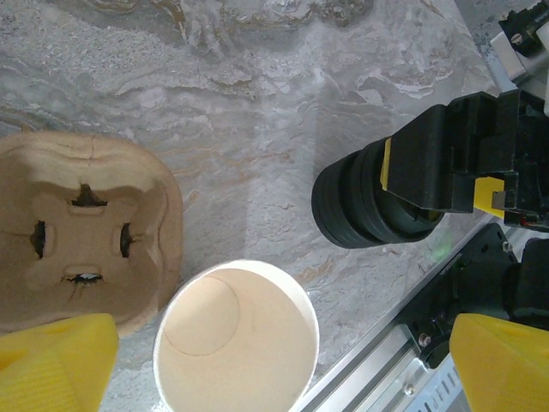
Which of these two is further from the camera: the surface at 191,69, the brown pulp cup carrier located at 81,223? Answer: the surface at 191,69
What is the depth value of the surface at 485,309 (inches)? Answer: 13.2 inches
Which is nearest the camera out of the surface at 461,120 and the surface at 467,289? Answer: the surface at 461,120
